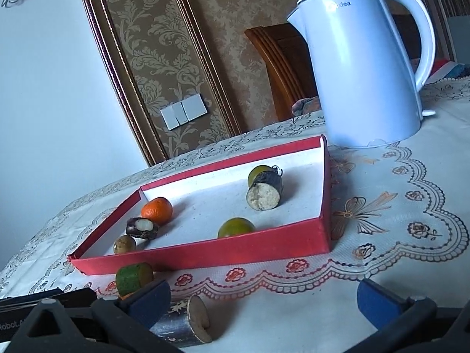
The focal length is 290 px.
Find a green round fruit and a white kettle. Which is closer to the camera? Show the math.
Green round fruit: pixel (237, 226), depth ≈ 23.6 cm
White kettle: pixel (368, 86), depth ≈ 33.0 cm
Depths: 23.6 < 33.0
Closer to the camera: green round fruit
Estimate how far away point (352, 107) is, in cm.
35.3
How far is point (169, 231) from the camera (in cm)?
34.5
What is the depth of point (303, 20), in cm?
33.4
